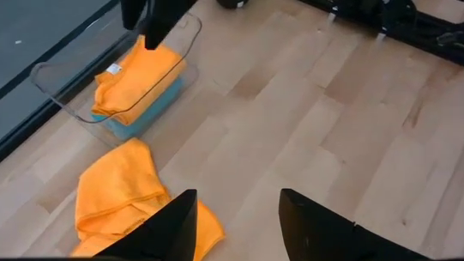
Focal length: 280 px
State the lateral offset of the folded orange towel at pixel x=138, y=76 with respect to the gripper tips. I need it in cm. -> Approximately 13.6 centimetres left.
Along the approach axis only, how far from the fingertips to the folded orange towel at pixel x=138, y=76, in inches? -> Still 15.5 inches.
